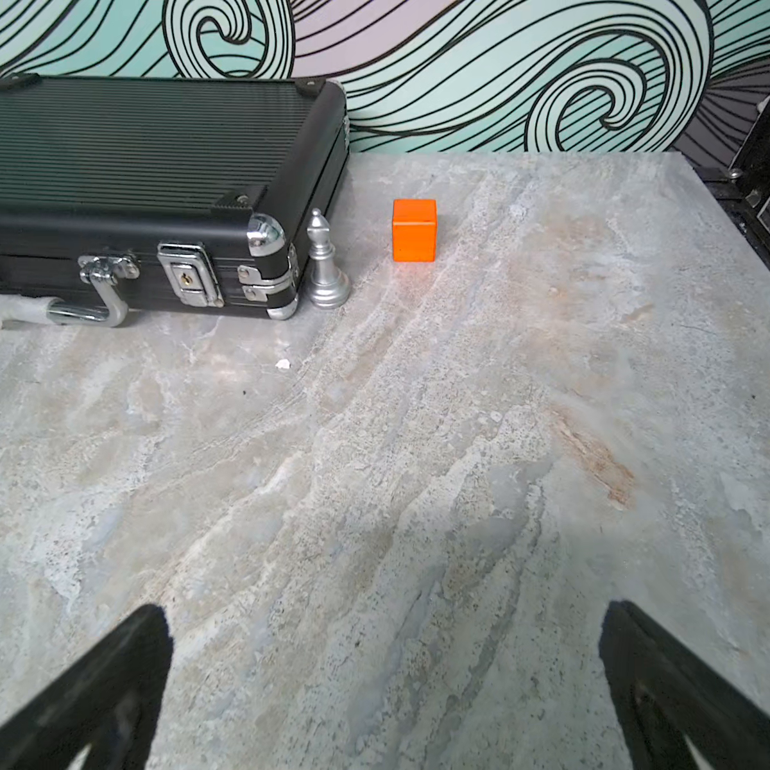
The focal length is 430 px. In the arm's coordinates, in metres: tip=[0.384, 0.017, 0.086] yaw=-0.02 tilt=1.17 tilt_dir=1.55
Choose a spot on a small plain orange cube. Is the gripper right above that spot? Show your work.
Small plain orange cube: pixel (414, 231)
Where the gripper would land: (379, 686)
Gap right in the picture ≈ 0.021 m
Gap up in the picture ≈ 0.236 m
Picture right, in the arm's axes = (cos(yaw), sin(yaw)) = (cos(-0.02), sin(-0.02)) = (1.000, -0.020)
Picture up, in the arm's axes = (-sin(yaw), cos(yaw)) = (0.020, 1.000)
Move = gap right * picture right + gap up * picture up = 0.021 * (1.000, -0.020) + 0.236 * (0.020, 1.000) = (0.026, 0.236) m
Target = tip + move = (0.384, 0.017) + (0.026, 0.236) = (0.410, 0.253) m
Distance to move = sqrt(0.026^2 + 0.236^2) = 0.237 m
Lined up (within 0.02 m)? 0.237 >= 0.02, so no
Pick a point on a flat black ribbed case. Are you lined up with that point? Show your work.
Flat black ribbed case: pixel (83, 154)
Where the gripper would land: (379, 686)
Gap right in the picture ≈ -0.196 m
Gap up in the picture ≈ 0.262 m
Picture right, in the arm's axes = (cos(yaw), sin(yaw)) = (cos(-0.02), sin(-0.02)) = (1.000, -0.020)
Picture up, in the arm's axes = (-sin(yaw), cos(yaw)) = (0.020, 1.000)
Move = gap right * picture right + gap up * picture up = -0.196 * (1.000, -0.020) + 0.262 * (0.020, 1.000) = (-0.191, 0.266) m
Target = tip + move = (0.384, 0.017) + (-0.191, 0.266) = (0.193, 0.283) m
Distance to move = sqrt((-0.191)^2 + 0.266^2) = 0.327 m
Lined up (within 0.02 m)? 0.327 >= 0.02, so no
